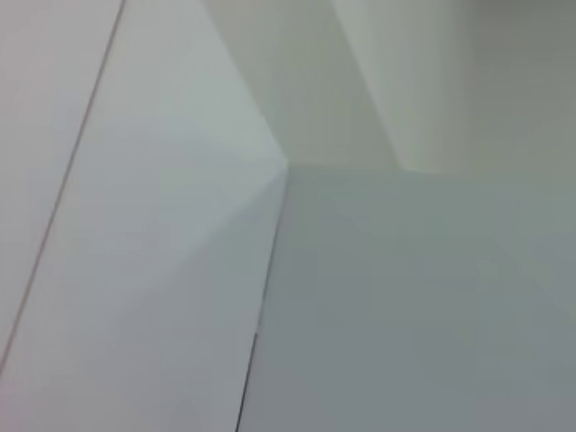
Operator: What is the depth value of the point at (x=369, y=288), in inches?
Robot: Looks like 44.0 inches.
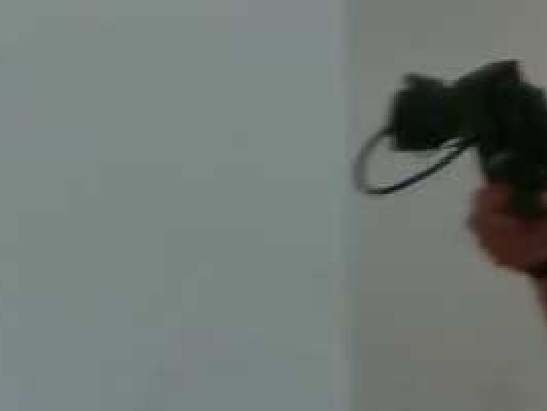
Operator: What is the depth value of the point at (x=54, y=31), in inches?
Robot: Looks like 36.3 inches.
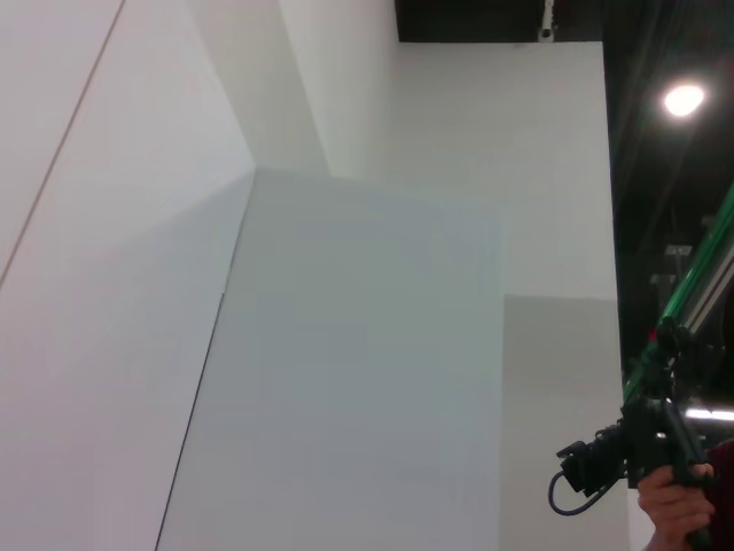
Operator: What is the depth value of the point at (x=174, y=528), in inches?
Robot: Looks like 31.7 inches.
